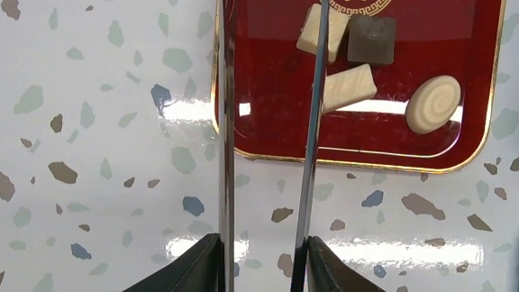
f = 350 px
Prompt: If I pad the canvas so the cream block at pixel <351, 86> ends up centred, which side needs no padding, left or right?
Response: left

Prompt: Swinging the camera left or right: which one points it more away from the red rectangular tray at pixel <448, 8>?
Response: left

